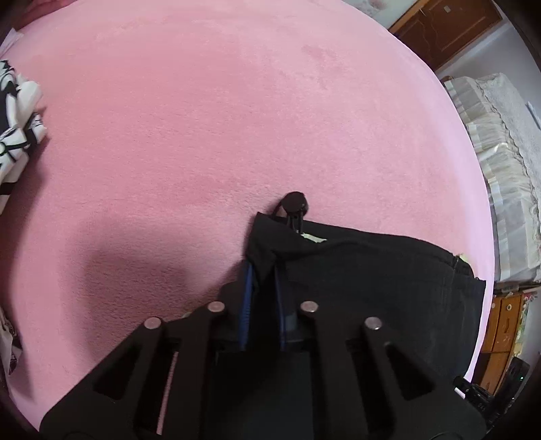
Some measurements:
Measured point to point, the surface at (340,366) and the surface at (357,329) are 0.02 m apart.
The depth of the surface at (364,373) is 0.05 m.
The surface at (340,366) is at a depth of 0.05 m.
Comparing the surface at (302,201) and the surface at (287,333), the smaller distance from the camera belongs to the surface at (287,333).
